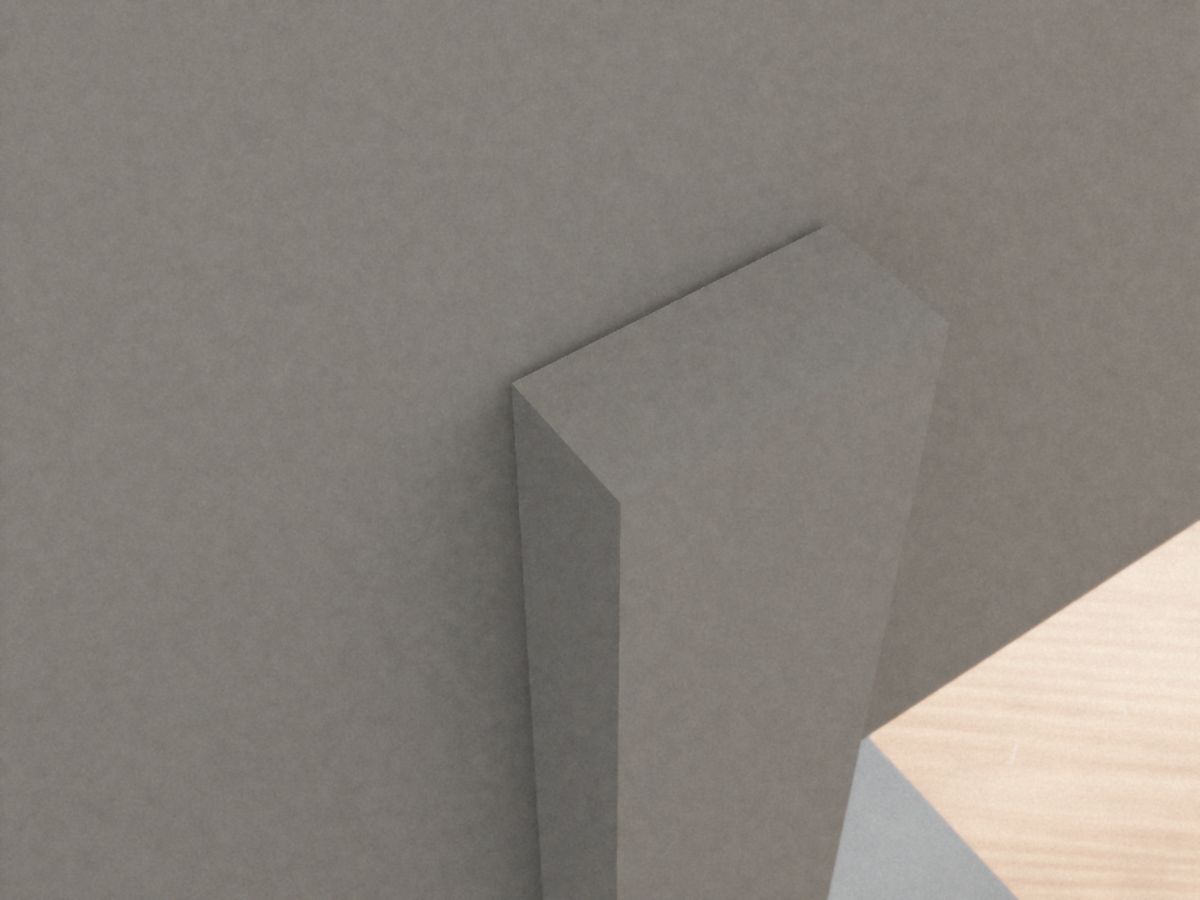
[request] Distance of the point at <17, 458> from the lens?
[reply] 189 mm
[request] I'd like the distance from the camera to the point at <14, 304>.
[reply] 175 mm
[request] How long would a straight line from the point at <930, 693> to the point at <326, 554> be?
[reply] 208 mm
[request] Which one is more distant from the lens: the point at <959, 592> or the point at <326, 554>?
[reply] the point at <959, 592>
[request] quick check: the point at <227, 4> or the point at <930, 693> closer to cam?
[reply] the point at <227, 4>
